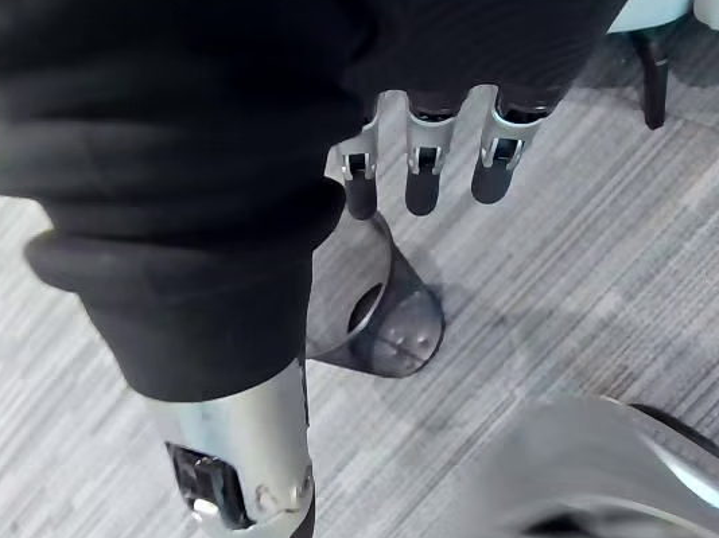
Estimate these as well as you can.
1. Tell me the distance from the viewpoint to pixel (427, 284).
Roughly 0.658 meters.
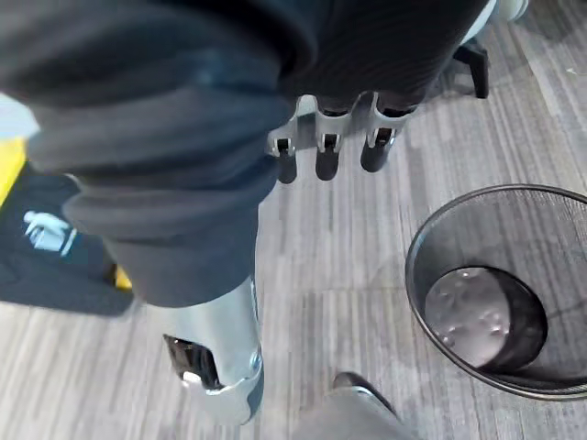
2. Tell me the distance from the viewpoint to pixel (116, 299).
Roughly 0.797 meters.
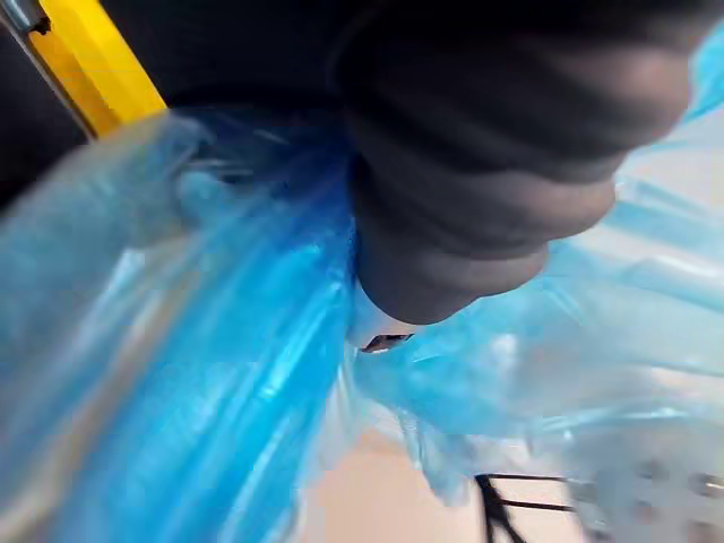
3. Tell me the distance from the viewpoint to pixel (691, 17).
Roughly 0.062 meters.
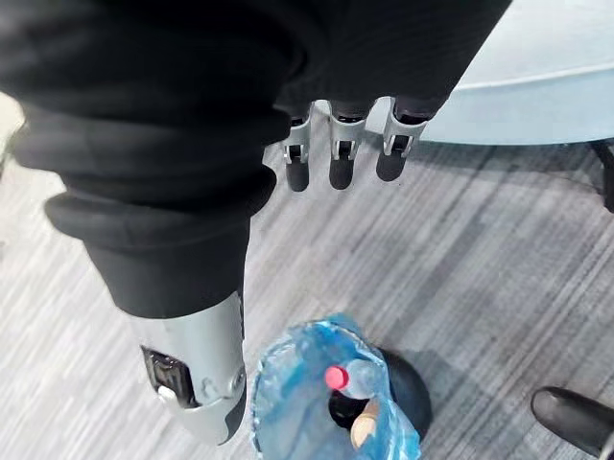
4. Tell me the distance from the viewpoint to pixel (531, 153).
Roughly 0.540 meters.
